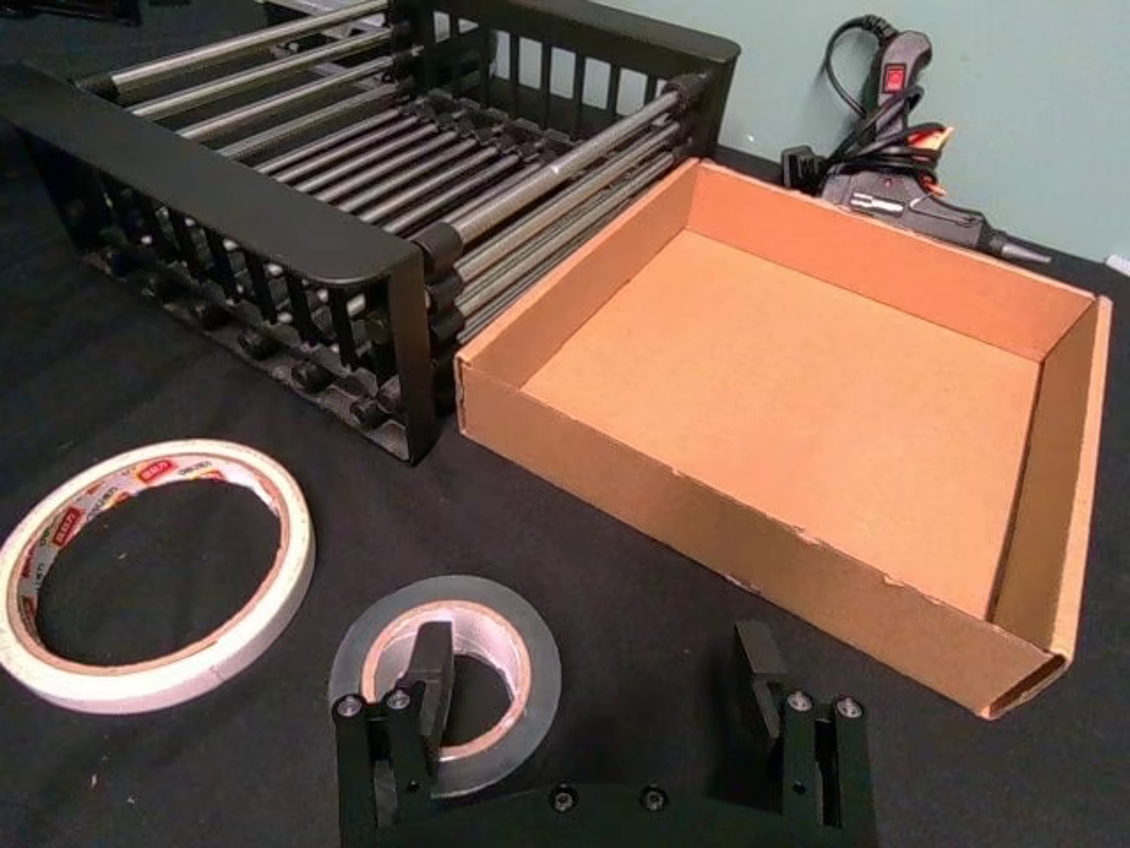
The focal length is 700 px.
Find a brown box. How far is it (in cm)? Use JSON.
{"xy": [837, 405], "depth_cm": 29.5}
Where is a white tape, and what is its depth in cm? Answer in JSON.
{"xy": [163, 681], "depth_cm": 18.8}
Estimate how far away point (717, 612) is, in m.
0.225
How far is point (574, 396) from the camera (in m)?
0.289
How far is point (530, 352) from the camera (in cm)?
28.3
